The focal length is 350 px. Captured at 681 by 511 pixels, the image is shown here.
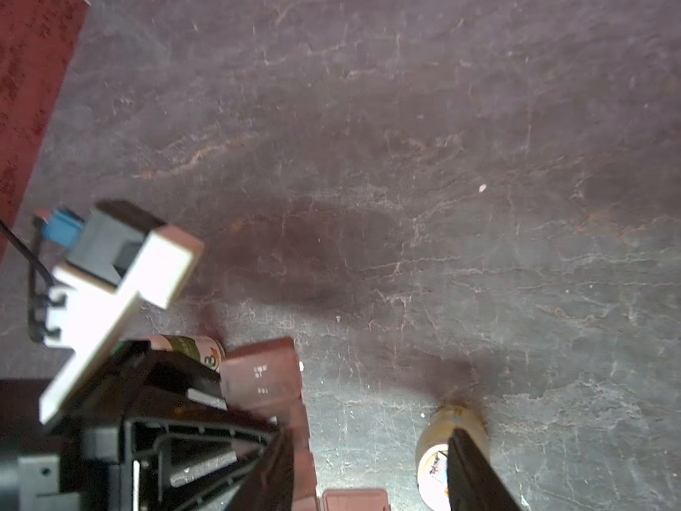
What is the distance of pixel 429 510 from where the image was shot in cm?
29.5

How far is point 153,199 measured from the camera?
477mm

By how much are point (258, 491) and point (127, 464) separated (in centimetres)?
12.4

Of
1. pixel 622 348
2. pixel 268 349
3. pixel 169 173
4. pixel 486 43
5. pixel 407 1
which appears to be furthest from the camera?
pixel 169 173

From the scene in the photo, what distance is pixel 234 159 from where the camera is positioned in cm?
44.3

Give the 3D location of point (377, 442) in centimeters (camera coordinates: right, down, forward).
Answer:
(3.5, 15.7, 32.0)

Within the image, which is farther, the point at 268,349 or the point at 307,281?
the point at 307,281

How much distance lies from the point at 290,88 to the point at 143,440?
37.7cm

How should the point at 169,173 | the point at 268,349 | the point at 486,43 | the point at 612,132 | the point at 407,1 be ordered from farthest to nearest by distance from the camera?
1. the point at 169,173
2. the point at 407,1
3. the point at 486,43
4. the point at 612,132
5. the point at 268,349

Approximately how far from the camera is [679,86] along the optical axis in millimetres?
284

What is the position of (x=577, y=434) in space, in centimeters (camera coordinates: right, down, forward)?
(18.6, 13.1, 26.7)

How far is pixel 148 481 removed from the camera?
0.175 meters

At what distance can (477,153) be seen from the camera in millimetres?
336

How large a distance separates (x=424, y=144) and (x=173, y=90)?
1.189ft

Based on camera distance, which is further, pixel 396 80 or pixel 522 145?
pixel 396 80

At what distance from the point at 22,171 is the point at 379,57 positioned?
61.5cm

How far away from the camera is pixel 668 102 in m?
0.285

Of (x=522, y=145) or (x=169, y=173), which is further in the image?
(x=169, y=173)

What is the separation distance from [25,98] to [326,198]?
575 mm

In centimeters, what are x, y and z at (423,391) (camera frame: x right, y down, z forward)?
(7.5, 11.3, 31.4)

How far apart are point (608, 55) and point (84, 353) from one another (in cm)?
44.3

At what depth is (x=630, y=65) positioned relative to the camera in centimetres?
30.1

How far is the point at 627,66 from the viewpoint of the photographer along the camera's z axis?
30.2 cm
